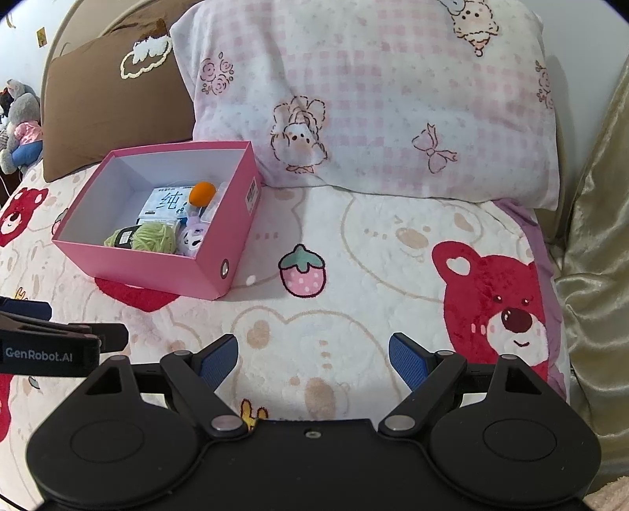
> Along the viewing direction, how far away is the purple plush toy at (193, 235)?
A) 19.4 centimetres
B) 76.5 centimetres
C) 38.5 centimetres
C
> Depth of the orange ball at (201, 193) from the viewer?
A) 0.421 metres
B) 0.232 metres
A
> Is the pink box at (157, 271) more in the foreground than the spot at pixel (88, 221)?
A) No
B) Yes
B
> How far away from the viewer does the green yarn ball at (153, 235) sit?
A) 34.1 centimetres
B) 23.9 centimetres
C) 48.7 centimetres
A
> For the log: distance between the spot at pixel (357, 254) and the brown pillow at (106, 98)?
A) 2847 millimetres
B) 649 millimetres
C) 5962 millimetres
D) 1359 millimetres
B
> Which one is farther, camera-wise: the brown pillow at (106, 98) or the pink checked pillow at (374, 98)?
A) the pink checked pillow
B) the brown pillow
B
